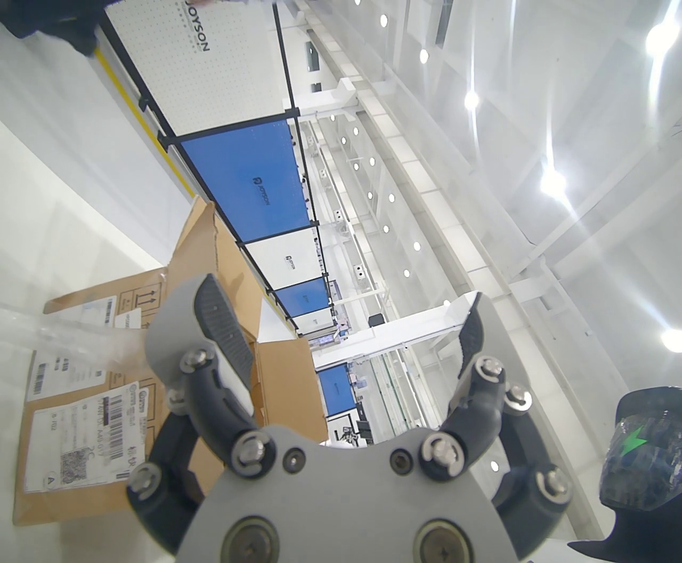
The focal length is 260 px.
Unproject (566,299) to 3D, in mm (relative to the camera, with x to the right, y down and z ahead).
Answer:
(3583, 295, 4039)

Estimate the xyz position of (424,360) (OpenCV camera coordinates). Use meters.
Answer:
(2.073, 2.133, 6.899)

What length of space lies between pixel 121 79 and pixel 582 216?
5402 millimetres

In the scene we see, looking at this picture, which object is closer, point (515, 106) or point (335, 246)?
point (515, 106)

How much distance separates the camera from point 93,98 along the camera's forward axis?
1327mm

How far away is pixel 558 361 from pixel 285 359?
5607mm

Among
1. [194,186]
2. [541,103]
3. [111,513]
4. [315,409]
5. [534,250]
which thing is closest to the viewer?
[111,513]

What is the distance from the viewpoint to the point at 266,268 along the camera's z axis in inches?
155.49

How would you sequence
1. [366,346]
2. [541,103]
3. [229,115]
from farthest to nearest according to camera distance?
[366,346] → [541,103] → [229,115]

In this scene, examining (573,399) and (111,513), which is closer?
(111,513)

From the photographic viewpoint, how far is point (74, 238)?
13.71 inches

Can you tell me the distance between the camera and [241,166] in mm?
2465

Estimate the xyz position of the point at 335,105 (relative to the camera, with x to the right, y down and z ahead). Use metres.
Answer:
(-0.342, -4.837, 6.876)

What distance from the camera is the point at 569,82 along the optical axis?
316.7 centimetres

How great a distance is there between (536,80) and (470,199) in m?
2.174

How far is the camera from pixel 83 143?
1198mm

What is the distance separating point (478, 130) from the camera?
15.487 feet

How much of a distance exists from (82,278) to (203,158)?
8.061ft

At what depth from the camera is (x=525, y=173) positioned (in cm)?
416.6

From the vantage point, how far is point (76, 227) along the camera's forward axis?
0.356 meters

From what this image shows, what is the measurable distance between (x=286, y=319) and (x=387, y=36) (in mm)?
7087

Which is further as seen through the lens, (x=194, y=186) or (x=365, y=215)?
(x=365, y=215)

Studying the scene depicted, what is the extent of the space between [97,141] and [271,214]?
5.964 feet
